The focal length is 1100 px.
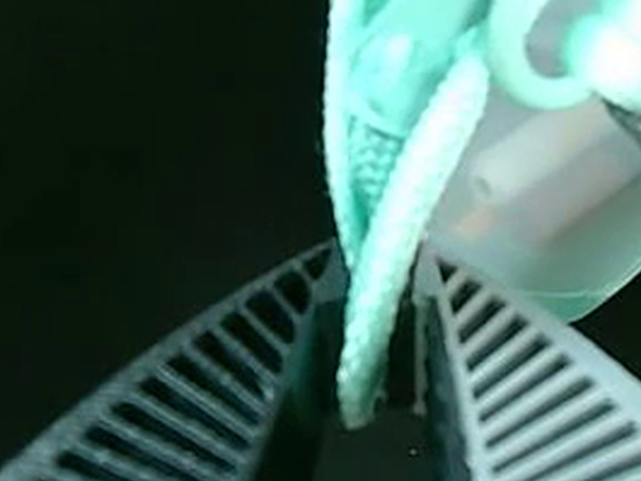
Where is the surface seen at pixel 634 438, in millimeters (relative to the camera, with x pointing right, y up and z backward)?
(27, -17, -97)

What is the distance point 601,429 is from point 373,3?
0.06m

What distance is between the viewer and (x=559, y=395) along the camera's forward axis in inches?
4.12

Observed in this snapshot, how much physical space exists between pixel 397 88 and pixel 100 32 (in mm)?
245

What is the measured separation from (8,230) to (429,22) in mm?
276

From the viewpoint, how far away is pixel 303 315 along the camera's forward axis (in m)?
0.13

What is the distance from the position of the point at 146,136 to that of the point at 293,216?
5.6cm

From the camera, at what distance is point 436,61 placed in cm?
12.3

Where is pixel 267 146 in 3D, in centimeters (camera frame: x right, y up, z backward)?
(-1.6, 2.8, -33.3)

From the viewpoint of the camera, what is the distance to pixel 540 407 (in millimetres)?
103

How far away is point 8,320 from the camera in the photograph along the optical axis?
0.38 meters

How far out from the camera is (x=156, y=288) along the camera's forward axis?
0.35 metres

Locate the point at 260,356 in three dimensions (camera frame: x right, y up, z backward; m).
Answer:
(-0.006, -0.012, -0.122)

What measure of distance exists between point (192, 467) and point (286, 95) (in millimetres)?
235

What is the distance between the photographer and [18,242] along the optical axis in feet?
1.22

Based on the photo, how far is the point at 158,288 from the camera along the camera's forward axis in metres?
0.35

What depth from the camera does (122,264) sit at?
357 mm
